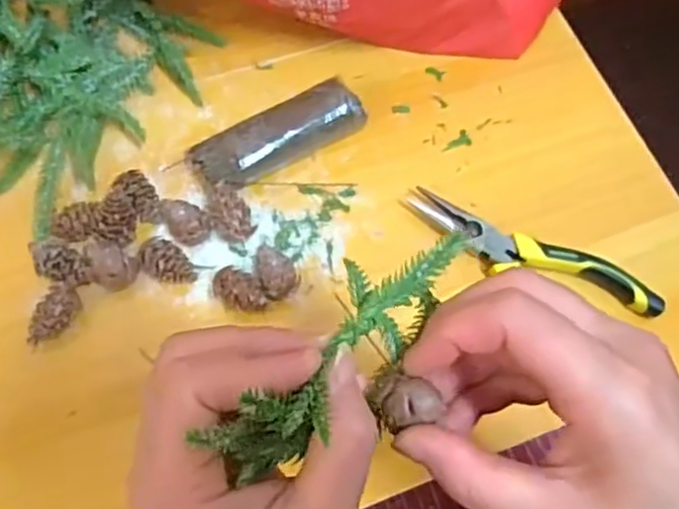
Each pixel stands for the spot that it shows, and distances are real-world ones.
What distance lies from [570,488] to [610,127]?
325 mm

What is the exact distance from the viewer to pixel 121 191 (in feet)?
1.32

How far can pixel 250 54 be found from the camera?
475 millimetres

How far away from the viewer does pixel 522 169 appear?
450 mm

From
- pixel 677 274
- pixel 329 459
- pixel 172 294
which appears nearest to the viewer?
pixel 329 459

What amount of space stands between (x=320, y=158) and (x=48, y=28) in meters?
0.20

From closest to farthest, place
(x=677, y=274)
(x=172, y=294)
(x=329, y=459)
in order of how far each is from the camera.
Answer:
(x=329, y=459)
(x=172, y=294)
(x=677, y=274)

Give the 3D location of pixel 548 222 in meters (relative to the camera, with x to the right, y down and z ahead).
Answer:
(0.139, -0.021, 0.444)

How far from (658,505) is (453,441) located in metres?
0.06

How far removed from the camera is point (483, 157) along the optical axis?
1.476ft

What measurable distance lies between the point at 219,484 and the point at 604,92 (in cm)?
39.8

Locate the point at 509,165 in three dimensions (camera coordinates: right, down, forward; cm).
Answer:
(11.4, -5.9, 44.9)

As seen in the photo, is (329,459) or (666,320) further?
(666,320)

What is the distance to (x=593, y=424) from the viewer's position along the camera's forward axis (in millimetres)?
188

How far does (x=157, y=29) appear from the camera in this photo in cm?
46.3

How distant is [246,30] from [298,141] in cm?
11.6

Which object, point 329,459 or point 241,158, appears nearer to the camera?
point 329,459

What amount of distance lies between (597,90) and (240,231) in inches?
10.62

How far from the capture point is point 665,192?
0.44 meters

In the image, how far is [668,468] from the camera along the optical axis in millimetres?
188

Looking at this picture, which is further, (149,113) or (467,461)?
(149,113)

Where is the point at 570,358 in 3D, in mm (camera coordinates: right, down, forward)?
(65, 29, 187)

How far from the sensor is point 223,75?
18.43 inches
